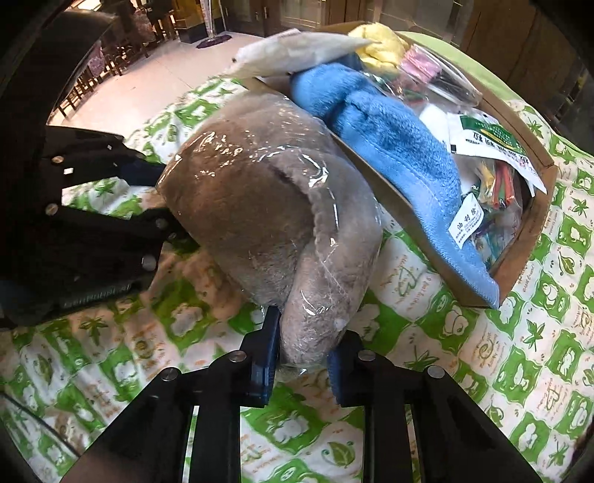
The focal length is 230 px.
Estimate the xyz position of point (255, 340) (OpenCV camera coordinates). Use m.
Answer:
(-0.019, 0.034, 0.085)

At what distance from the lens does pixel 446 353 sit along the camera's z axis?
107 millimetres

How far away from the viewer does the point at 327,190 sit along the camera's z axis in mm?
82

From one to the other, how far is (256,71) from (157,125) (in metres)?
0.105

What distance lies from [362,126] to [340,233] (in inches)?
2.48

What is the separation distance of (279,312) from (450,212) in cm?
8.9

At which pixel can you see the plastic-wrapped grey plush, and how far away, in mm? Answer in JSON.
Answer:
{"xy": [267, 208], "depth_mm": 88}

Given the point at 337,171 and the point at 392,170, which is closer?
the point at 337,171

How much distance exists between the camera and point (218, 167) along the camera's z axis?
0.084 meters

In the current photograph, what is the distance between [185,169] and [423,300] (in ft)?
0.450

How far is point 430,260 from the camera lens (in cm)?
11.8

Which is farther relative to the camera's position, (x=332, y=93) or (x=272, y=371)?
(x=332, y=93)

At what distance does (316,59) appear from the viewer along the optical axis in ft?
0.316

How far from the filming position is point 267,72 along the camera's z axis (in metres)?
0.105

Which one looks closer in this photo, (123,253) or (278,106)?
(123,253)

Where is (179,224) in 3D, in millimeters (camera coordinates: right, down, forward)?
(-64, -15, 107)

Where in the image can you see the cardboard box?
(520, 253)

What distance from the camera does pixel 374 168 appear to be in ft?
0.365

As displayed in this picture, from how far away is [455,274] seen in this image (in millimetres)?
99
